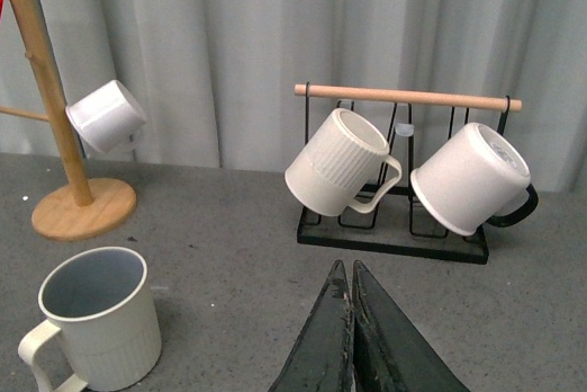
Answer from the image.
Measured across, the smooth mug near column 475, row 177 comes to 4 inches.
Between the smooth mug near column 475, row 177 and the small white cup near column 108, row 115, the one more in the foreground is the smooth mug.
